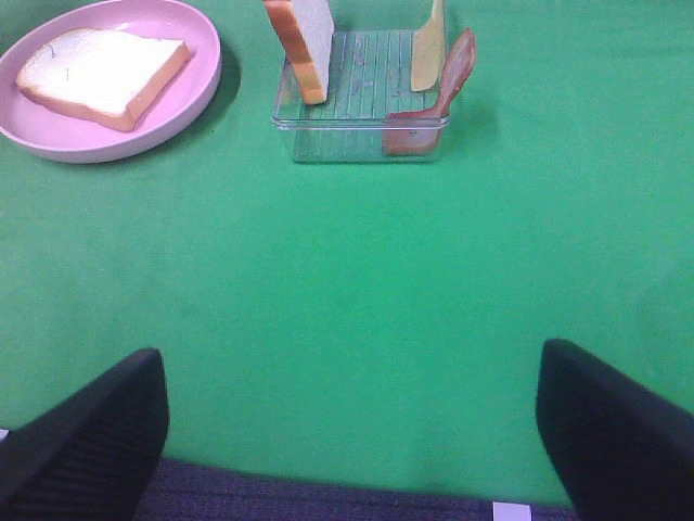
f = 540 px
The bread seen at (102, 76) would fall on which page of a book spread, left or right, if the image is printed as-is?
left
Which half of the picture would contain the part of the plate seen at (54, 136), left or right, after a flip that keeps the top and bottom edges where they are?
right
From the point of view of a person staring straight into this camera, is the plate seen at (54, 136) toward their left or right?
right
